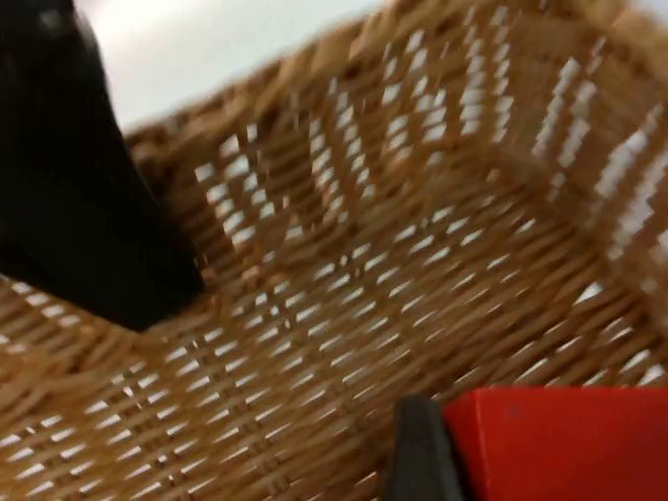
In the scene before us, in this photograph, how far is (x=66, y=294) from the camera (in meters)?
0.16

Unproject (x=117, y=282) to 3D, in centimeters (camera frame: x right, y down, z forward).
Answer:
(-5.4, 0.3, 16.1)

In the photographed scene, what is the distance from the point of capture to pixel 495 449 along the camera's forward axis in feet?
0.31

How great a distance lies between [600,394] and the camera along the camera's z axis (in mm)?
102

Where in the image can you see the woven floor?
[418, 208]

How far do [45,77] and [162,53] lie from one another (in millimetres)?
386

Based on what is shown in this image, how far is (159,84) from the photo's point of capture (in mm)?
475

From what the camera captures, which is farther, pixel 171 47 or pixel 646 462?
pixel 171 47

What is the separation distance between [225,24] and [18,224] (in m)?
0.40

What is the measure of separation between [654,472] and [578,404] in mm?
14

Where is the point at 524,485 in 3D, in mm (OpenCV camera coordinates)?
(28, 31, 92)

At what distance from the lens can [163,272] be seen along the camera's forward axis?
16.8cm

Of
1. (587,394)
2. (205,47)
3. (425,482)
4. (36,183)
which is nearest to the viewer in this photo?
(425,482)

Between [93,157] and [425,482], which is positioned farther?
[93,157]

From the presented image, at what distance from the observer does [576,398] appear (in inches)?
3.99

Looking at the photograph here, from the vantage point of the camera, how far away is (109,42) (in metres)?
0.49

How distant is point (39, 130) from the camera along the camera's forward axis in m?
0.14
